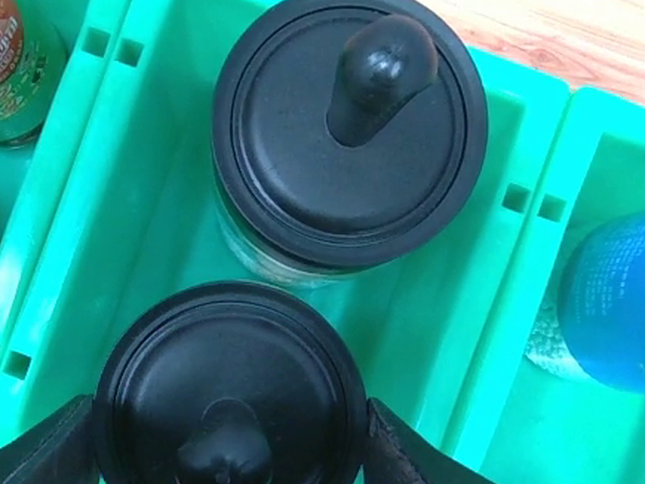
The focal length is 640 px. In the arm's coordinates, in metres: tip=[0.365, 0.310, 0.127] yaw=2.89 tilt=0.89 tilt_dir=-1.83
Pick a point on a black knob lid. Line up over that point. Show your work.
Black knob lid: at (389, 60)
Where the gripper would land: (230, 414)
Gap right in the image ≈ 0.026 m
Gap up in the image ≈ 0.058 m
Image right, in the arm's axes = (cos(yaw), sin(yaw)) = (cos(2.89), sin(2.89)) = (-0.969, 0.249)
Image up, in the arm's axes = (-sin(yaw), cos(yaw)) = (-0.249, -0.969)
Move = gap right × image right + gap up × image up = 0.026 × (-0.969, 0.249) + 0.058 × (-0.249, -0.969) = (-0.040, -0.050) m
Goal = tip + move = (0.365, 0.310) + (-0.040, -0.050) = (0.325, 0.260) m
Distance to move = √((-0.040)² + (-0.050)²) = 0.064 m
Lined up to begin with (within 0.02 m)? 0.064 ≥ 0.02, so no
